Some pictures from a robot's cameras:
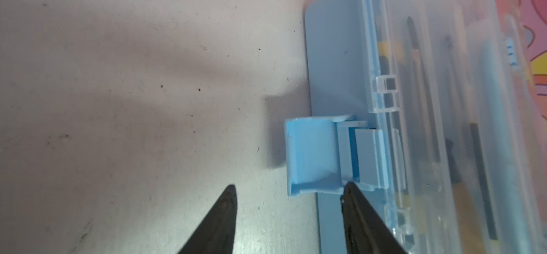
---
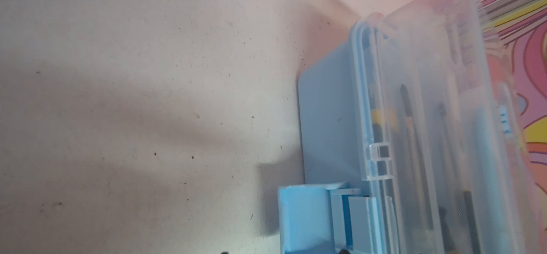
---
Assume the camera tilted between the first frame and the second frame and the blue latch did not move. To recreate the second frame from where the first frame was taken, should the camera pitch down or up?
up
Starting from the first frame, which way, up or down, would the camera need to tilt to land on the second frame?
up
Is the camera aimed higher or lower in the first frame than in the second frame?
lower
